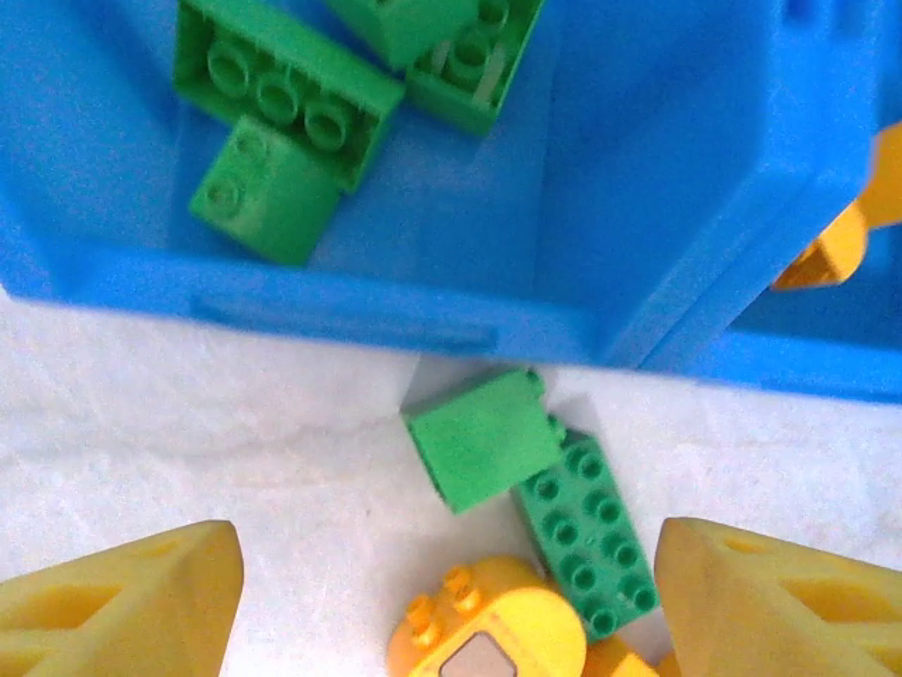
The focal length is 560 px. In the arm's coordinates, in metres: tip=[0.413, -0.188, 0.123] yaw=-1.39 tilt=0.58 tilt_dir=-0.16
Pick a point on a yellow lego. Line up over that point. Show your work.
Yellow lego: at (496, 621)
Going straight down, the gripper lands at: (382, 467)
Offset right in the image ~ 0.031 m
Offset up in the image ~ -0.041 m
Image right, in the arm's axes = (cos(yaw), sin(yaw)) = (cos(-1.39), sin(-1.39)) = (0.180, -0.984)
Image up, in the arm's axes = (-sin(yaw), cos(yaw)) = (0.984, 0.180)
Move = offset right * image right + offset up * image up = 0.031 * (0.180, -0.984) + (-0.041) * (0.984, 0.180) = (-0.035, -0.038) m
Goal = tip + move = (0.413, -0.188) + (-0.035, -0.038) = (0.378, -0.226) m
Length of the move = sqrt((-0.035)**2 + (-0.038)**2) = 0.052 m
Already lined up (within 0.02 m)? 0.052 >= 0.02, so no
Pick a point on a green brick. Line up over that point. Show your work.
Green brick: at (489, 436)
Going straight down, the gripper lands at: (382, 467)
Offset right in the image ~ 0.029 m
Offset up in the image ~ 0.013 m
Image right, in the arm's axes = (cos(yaw), sin(yaw)) = (cos(-1.39), sin(-1.39)) = (0.180, -0.984)
Image up, in the arm's axes = (-sin(yaw), cos(yaw)) = (0.984, 0.180)
Move = offset right * image right + offset up * image up = 0.029 * (0.180, -0.984) + 0.013 * (0.984, 0.180) = (0.018, -0.026) m
Goal = tip + move = (0.413, -0.188) + (0.018, -0.026) = (0.431, -0.214) m
Length of the move = sqrt(0.018**2 + (-0.026)**2) = 0.032 m
Already lined up (within 0.02 m)? 0.032 >= 0.02, so no
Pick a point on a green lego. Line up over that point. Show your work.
Green lego: at (245, 59)
Going straight down, the gripper lands at: (382, 467)
Offset right in the image ~ -0.043 m
Offset up in the image ~ 0.120 m
Image right, in the arm's axes = (cos(yaw), sin(yaw)) = (cos(-1.39), sin(-1.39)) = (0.180, -0.984)
Image up, in the arm's axes = (-sin(yaw), cos(yaw)) = (0.984, 0.180)
Move = offset right * image right + offset up * image up = -0.043 * (0.180, -0.984) + 0.120 * (0.984, 0.180) = (0.110, 0.064) m
Goal = tip + move = (0.413, -0.188) + (0.110, 0.064) = (0.523, -0.124) m
Length of the move = sqrt(0.110**2 + 0.064**2) = 0.127 m
Already lined up (within 0.02 m)? 0.127 >= 0.02, so no
